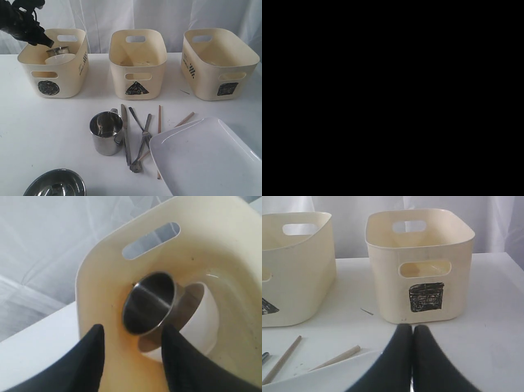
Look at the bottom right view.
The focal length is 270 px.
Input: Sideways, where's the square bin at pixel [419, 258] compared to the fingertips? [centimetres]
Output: right 1.4 cm
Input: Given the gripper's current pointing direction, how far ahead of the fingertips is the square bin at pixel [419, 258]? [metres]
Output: 0.261 m
